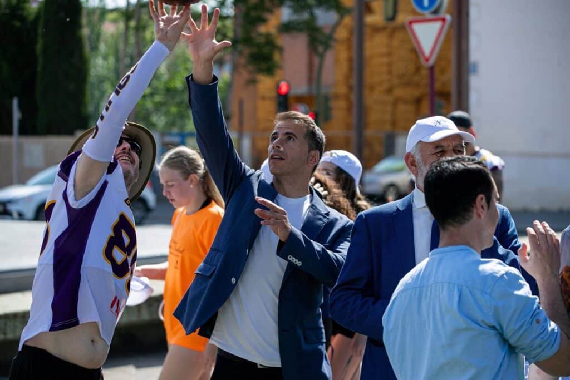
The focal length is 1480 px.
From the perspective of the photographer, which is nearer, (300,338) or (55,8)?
(300,338)

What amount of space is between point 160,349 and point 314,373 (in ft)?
25.2

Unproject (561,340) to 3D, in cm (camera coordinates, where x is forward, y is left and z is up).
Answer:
(461, -86, -47)

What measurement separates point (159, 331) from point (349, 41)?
4852 centimetres

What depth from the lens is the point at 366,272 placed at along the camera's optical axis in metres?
6.02

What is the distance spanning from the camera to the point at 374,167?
5207cm

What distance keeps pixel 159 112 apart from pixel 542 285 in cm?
7526

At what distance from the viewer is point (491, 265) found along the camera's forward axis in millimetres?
4429

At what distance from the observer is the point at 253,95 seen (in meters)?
67.4

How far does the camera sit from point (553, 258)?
200 inches

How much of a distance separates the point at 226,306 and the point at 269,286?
231 millimetres

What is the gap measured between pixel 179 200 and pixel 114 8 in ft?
98.6

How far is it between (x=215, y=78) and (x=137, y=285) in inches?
73.3

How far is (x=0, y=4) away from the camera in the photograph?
52.7 feet

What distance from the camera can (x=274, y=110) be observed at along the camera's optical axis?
65.9 meters

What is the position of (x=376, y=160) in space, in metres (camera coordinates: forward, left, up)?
(57.77, -3.57, 1.15)

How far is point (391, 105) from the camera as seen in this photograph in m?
60.8

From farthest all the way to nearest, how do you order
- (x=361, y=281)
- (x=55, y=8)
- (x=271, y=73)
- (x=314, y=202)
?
(x=271, y=73), (x=55, y=8), (x=314, y=202), (x=361, y=281)

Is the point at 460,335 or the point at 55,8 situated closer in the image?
the point at 460,335

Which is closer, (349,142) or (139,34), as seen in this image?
(139,34)

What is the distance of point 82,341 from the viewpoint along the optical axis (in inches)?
223

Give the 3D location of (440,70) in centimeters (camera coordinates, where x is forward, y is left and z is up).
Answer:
(5895, -616, 474)

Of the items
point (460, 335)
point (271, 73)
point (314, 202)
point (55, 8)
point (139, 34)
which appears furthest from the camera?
point (271, 73)
